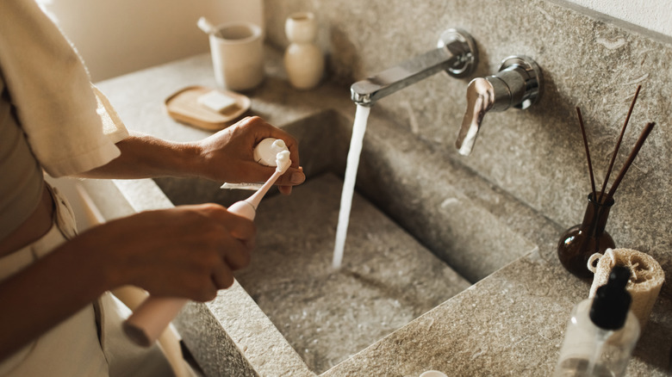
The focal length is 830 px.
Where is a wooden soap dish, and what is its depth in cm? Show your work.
Position in the image: (201, 112)
Endpoints: (165, 105), (248, 109)
Size in the image = sqrt((248 - 165)**2 + (109 - 105)**2) = 83 px
True size ~ 11.3 cm
Distance from the camera = focal length * true size / size in the image = 830 * 11.3 / 83 = 113.0 cm
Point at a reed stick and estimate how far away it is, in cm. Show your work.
Position in the image: (619, 144)
Endpoints: (598, 201), (639, 85)
Size in the image = sqrt((639 - 598)**2 + (201 - 85)**2) = 123 px
True size ~ 12.3 cm
Distance from the camera = focal length * true size / size in the image = 830 * 12.3 / 123 = 83.0 cm
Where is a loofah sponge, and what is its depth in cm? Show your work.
Position in the image: (637, 281)
Endpoints: (595, 253), (656, 298)
Size in the image = sqrt((656 - 595)**2 + (298 - 253)**2) = 76 px
True size ~ 7.3 cm
Distance from the camera = focal length * true size / size in the image = 830 * 7.3 / 76 = 79.7 cm
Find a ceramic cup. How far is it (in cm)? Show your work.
Position in the image: (238, 55)
Endpoints: (235, 22), (240, 89)
Size in the image = sqrt((240 - 235)**2 + (89 - 22)**2) = 67 px
True size ~ 9.6 cm
Distance from the camera = focal length * true size / size in the image = 830 * 9.6 / 67 = 118.9 cm
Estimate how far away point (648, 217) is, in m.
0.862
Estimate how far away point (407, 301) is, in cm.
101.1
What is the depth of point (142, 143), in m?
0.880
